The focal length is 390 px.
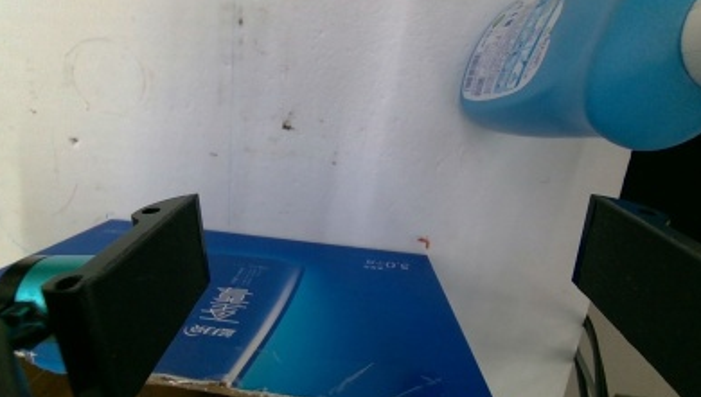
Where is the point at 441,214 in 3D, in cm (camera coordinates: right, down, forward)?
(6.9, 1.2, 29.6)

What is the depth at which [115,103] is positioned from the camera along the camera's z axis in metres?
0.277

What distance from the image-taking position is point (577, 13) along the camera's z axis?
145 mm

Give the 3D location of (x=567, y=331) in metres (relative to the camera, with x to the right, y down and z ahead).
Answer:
(0.181, 0.111, 0.320)

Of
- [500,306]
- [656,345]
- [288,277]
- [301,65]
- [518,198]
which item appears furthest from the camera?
[500,306]

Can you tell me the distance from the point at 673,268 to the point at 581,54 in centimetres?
8.9

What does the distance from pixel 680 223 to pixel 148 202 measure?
485 millimetres

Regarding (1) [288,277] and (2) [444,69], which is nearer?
(1) [288,277]

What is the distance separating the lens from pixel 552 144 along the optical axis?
0.285 meters

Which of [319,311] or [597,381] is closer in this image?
[319,311]

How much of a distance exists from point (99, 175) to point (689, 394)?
13.17 inches

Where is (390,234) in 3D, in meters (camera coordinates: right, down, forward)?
(0.031, 0.028, 0.300)

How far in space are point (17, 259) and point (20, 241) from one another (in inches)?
0.62

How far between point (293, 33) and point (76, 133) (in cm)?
17.4

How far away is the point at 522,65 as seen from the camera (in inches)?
7.14

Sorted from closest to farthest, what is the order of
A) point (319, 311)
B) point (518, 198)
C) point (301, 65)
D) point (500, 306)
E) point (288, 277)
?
1. point (319, 311)
2. point (288, 277)
3. point (301, 65)
4. point (518, 198)
5. point (500, 306)

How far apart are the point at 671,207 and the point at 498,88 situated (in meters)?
0.297

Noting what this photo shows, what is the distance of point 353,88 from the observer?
0.275m

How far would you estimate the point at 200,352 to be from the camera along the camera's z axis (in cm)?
15.9

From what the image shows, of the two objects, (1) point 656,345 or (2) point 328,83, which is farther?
(2) point 328,83

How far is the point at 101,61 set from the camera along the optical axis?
0.887 ft

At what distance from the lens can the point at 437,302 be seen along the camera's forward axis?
0.753ft

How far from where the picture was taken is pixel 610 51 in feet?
0.391
